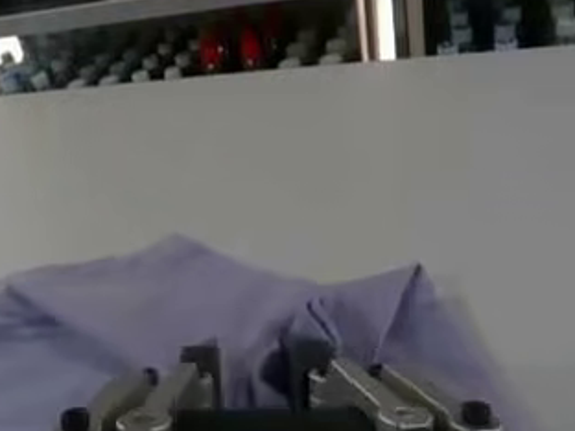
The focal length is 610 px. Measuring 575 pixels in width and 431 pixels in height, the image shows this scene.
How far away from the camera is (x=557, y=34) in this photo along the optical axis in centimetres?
89.0

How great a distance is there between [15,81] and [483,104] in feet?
3.520

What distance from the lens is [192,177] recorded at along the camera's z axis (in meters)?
0.355

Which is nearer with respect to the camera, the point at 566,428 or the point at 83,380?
the point at 566,428

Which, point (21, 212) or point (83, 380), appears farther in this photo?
point (21, 212)

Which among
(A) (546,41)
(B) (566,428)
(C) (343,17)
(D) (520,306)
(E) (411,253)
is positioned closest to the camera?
(B) (566,428)

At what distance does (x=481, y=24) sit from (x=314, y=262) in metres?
0.884

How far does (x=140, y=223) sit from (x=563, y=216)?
20.4 centimetres

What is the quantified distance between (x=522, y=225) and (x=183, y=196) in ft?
0.572

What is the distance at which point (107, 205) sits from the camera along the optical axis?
348 mm

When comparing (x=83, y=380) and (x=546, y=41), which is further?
(x=546, y=41)

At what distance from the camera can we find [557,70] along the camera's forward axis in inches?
14.65

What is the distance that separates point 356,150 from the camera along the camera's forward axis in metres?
0.344

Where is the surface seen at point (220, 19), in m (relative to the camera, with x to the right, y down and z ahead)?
(-0.128, -0.370, 1.151)

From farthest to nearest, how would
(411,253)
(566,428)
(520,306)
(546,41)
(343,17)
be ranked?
(343,17), (546,41), (411,253), (520,306), (566,428)

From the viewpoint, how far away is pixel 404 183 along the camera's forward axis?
0.310 meters

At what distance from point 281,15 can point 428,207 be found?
91.4 cm

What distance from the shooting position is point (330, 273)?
0.267 meters

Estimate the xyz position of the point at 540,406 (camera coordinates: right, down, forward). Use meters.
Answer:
(0.081, 0.061, 0.200)

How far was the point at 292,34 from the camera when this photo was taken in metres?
1.114

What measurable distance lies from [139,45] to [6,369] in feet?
3.578

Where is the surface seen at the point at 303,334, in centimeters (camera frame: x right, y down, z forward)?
(0.6, 4.8, 25.0)

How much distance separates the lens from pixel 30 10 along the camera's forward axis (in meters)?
1.082
